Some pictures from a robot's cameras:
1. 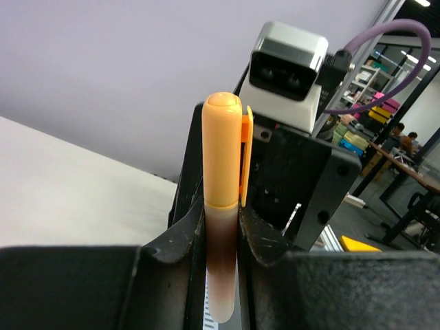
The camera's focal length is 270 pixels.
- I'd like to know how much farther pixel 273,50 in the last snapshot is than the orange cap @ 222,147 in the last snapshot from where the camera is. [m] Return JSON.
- {"result_m": 0.063}
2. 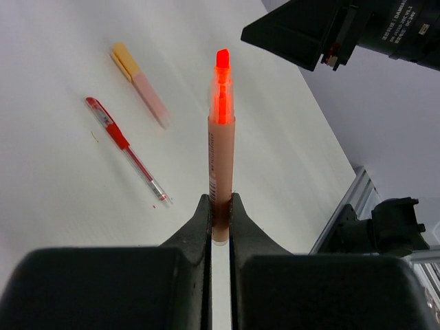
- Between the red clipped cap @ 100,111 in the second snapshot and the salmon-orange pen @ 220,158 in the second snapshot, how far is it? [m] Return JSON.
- {"result_m": 0.231}
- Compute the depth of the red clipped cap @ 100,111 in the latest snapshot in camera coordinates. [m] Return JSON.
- {"result_m": 0.293}
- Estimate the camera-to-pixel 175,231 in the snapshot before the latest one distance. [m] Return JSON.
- {"result_m": 0.093}
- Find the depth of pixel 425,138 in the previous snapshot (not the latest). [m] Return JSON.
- {"result_m": 4.211}
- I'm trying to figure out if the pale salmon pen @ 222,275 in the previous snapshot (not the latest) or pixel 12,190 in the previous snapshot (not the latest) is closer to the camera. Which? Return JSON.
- {"result": "pale salmon pen @ 222,275 in the previous snapshot (not the latest)"}
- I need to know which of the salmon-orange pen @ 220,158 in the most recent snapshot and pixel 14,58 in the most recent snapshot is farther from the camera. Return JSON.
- {"result": "pixel 14,58 in the most recent snapshot"}
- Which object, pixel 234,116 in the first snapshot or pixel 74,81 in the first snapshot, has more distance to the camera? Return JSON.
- {"result": "pixel 74,81 in the first snapshot"}
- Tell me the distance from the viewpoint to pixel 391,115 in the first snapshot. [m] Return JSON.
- {"result_m": 4.533}
